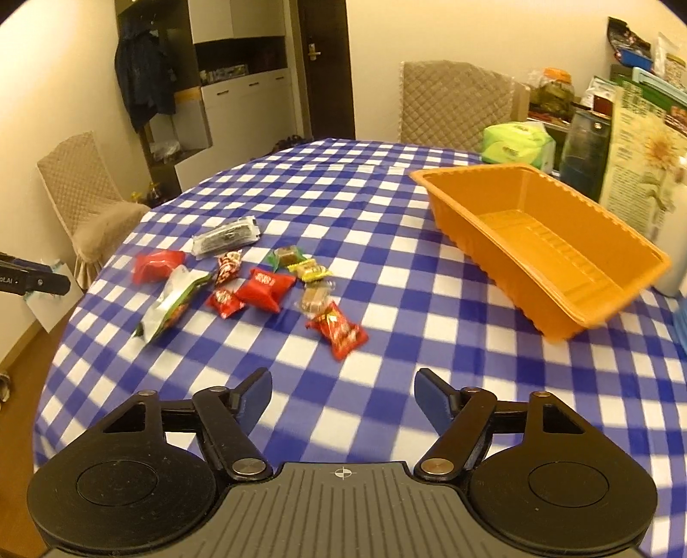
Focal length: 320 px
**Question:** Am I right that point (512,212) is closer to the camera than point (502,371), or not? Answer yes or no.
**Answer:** No

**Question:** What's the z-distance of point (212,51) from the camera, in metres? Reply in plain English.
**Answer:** Seen from the camera, point (212,51) lies at a depth of 1.829 metres.

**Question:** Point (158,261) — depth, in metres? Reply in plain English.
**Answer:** In camera coordinates, point (158,261) has a depth of 0.339 metres.

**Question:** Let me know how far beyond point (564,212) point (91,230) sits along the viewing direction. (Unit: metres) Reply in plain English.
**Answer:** How much farther point (91,230) is than point (564,212) from the camera: 0.940 metres.

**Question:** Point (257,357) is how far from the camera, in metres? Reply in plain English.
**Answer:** The camera is separated from point (257,357) by 0.260 metres.

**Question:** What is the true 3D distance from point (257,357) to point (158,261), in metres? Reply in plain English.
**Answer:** A straight line from point (257,357) to point (158,261) would be 0.192 metres long.

